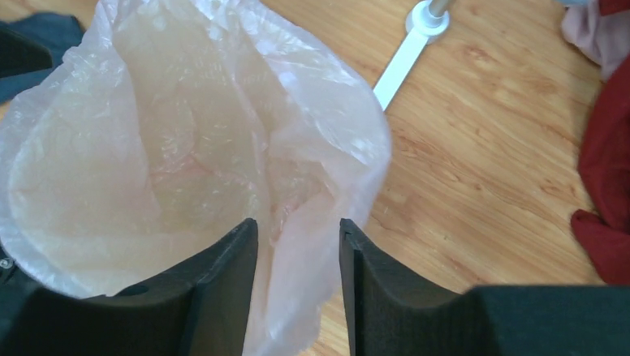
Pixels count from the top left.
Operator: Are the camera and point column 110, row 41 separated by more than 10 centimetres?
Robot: Yes.
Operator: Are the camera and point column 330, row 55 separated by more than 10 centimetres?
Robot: Yes.
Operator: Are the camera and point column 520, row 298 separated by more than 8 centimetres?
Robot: No.
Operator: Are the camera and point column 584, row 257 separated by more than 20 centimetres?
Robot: Yes.
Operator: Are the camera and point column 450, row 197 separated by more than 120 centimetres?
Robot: No.
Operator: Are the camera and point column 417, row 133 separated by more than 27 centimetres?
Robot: Yes.
